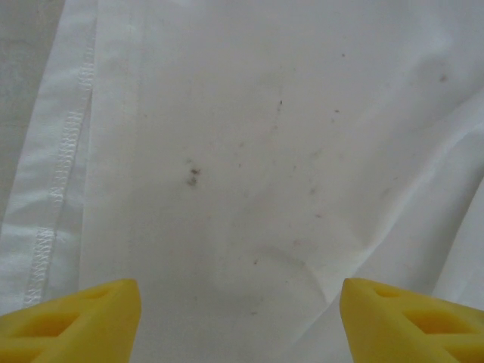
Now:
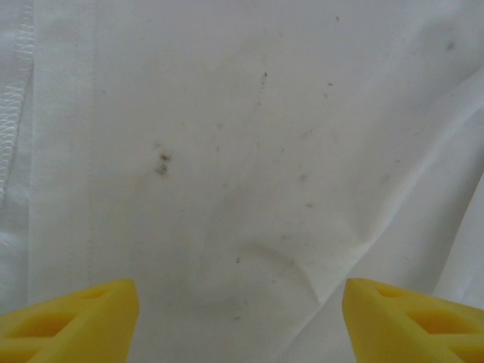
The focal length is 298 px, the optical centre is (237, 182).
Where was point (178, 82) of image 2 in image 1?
[207, 109]
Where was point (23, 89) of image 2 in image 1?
[82, 114]
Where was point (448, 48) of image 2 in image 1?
[440, 80]
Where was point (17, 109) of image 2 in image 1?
[77, 130]
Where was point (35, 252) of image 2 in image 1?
[86, 249]
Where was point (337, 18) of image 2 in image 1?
[342, 55]
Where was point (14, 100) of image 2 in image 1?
[75, 123]
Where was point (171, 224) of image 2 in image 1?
[199, 228]
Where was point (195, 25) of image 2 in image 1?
[222, 61]
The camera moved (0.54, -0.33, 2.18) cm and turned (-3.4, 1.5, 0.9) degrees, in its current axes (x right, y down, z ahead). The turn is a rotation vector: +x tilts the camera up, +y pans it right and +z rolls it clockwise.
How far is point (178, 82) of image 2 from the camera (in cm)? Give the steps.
Match in image 1: (207, 109)
Lens distortion: small
With the camera's turn undone = (207, 109) rotated by (3.4, -1.5, -0.9) degrees = (197, 90)
Disparity in x = 197 - 178 = 19 px
Pixels from centre = 197 - 237 = -40 px
Depth = (focal length * move right - pixels from centre * move ahead) / disparity = (298 * 0.54 - (-40) * 2.18) / 19 = (160.92 - (-87.2)) / 19 = 248.12 / 19 = 13.1 cm
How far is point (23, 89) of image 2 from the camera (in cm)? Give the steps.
Match in image 1: (82, 114)
Lens distortion: small
With the camera's turn undone = (82, 114) rotated by (3.4, -1.5, -0.9) degrees = (68, 97)
Disparity in x = 68 - 23 = 45 px
Pixels from centre = 68 - 237 = -169 px
Depth = (focal length * move right - pixels from centre * move ahead) / disparity = (298 * 0.54 - (-169) * 2.18) / 45 = (160.92 - (-368.42)) / 45 = 529.34 / 45 = 11.8 cm
